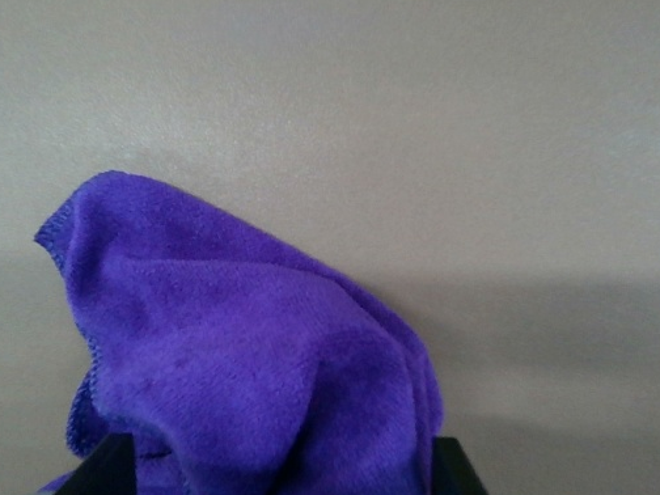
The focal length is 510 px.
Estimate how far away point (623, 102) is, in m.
0.166
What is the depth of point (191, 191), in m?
0.183
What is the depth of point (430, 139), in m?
0.173
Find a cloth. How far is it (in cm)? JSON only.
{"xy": [275, 397], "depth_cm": 13.9}
